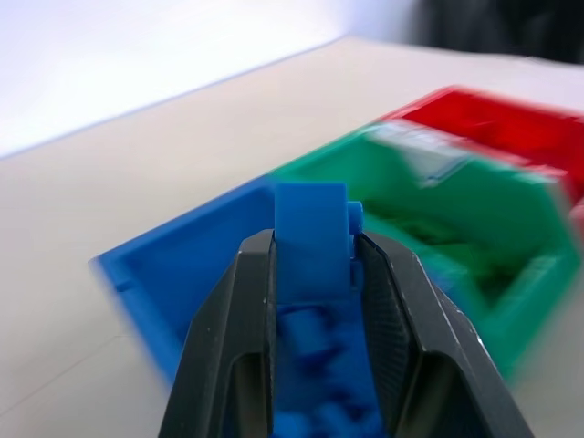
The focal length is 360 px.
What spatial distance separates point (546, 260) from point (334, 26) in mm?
709

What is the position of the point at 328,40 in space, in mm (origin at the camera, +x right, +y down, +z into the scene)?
(80, -389, 773)

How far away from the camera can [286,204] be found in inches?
3.70

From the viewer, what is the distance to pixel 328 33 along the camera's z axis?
2.512 feet

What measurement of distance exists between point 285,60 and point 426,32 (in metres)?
0.433

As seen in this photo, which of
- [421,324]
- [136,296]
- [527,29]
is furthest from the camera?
[527,29]

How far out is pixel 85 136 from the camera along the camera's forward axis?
53.1 centimetres

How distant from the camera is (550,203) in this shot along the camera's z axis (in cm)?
21.9

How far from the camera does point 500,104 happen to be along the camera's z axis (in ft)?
1.104

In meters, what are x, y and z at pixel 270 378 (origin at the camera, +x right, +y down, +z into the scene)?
(-0.004, 0.026, 0.060)

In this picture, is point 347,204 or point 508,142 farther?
point 508,142

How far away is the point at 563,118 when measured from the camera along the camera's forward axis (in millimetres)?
305

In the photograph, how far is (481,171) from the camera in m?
0.246

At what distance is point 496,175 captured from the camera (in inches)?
9.41

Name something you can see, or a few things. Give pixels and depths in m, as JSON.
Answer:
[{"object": "blue block", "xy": [311, 238], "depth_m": 0.092}]

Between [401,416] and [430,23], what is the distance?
1060mm

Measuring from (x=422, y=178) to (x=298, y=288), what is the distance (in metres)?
0.218

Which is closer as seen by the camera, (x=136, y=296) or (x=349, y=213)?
(x=349, y=213)
